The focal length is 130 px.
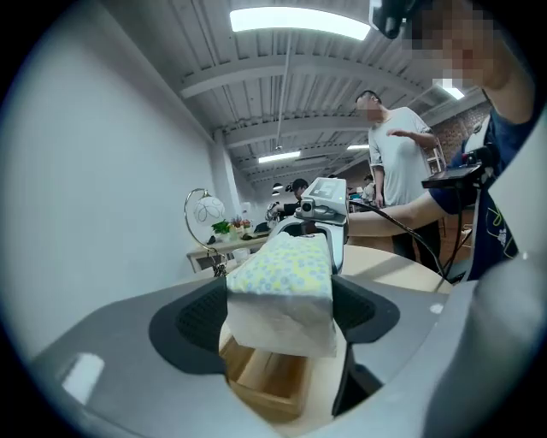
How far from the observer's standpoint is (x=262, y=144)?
3.229m

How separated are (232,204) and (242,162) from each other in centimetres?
217.8

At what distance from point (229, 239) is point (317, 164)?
4.282 m

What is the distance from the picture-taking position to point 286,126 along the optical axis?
2.430 metres

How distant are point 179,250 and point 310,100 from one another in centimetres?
310.6

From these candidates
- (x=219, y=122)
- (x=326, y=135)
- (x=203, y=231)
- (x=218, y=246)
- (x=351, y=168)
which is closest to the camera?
(x=218, y=246)

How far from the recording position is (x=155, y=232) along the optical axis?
2.674 ft

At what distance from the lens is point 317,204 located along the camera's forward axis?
233 millimetres

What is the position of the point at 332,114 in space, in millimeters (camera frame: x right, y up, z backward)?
(1344, 2398, -2363)

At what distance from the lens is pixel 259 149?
346.1 cm

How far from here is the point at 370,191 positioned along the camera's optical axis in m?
2.504

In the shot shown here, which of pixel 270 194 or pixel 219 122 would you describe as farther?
pixel 270 194

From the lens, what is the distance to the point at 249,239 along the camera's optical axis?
48.48 inches

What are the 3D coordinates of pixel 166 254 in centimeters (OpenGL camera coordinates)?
(-92.3, -31.5, -88.3)

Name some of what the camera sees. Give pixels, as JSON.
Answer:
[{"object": "container", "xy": [265, 386]}]

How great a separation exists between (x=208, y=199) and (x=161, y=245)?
82.3 cm

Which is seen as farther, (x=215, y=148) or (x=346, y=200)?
(x=215, y=148)

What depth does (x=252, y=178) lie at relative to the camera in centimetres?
431.5
